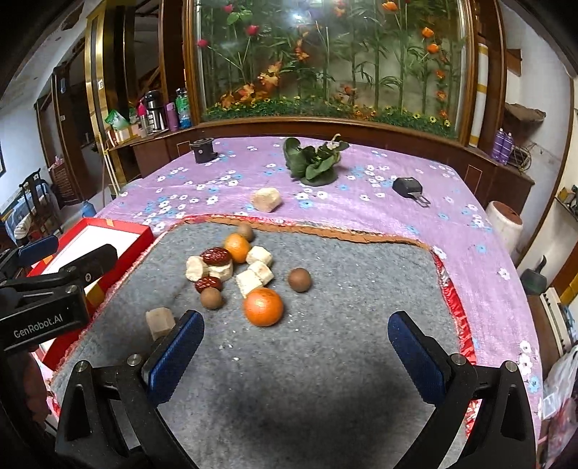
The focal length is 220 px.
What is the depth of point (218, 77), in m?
1.131
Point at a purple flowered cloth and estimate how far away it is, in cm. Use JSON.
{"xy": [362, 201], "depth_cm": 36.3}
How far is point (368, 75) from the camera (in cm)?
97.9
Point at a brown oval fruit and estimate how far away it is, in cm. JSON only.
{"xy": [215, 256], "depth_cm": 22.1}
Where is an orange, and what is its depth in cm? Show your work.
Location: (263, 305)
Opposite edges: (254, 289), (272, 324)
Size in pixels = sqrt((272 - 254)^2 + (324 - 289)^2) = 39 px
Real size ≈ 3.4 cm
Distance = focal length * real size / size in pixels = 220 * 3.4 / 39 = 19.2 cm
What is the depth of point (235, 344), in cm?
17.8
